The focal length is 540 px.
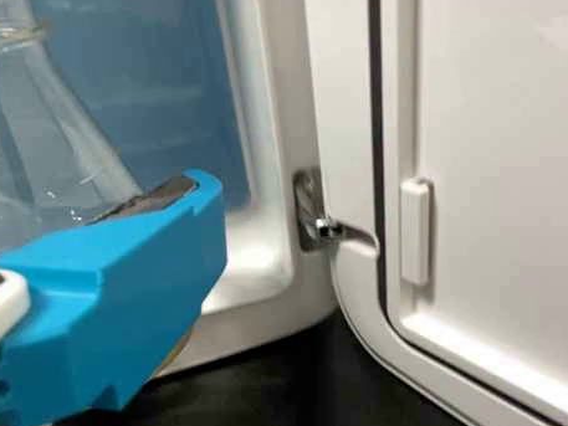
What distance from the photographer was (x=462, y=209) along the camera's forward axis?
15.4 cm

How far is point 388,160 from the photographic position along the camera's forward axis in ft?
0.54

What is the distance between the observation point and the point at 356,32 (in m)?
0.16

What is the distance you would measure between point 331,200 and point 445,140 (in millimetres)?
52

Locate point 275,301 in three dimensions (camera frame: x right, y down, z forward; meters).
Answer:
(-0.004, 0.036, 0.216)

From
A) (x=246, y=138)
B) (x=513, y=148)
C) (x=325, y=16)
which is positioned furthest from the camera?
(x=246, y=138)

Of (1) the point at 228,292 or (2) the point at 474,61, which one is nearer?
(2) the point at 474,61

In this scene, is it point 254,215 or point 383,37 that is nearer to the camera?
point 383,37

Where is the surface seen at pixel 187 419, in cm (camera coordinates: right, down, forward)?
(-3.5, 7.5, 19.6)

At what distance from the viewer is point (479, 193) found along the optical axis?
14.8 cm

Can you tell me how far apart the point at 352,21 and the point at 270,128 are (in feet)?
0.16

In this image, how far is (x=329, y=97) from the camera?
17.6 centimetres

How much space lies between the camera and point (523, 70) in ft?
0.42

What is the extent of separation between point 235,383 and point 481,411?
9.2cm

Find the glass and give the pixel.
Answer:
(10, 135)

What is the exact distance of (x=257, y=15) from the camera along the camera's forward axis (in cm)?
17.6

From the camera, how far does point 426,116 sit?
15.4cm

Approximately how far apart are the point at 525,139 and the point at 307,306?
117 millimetres
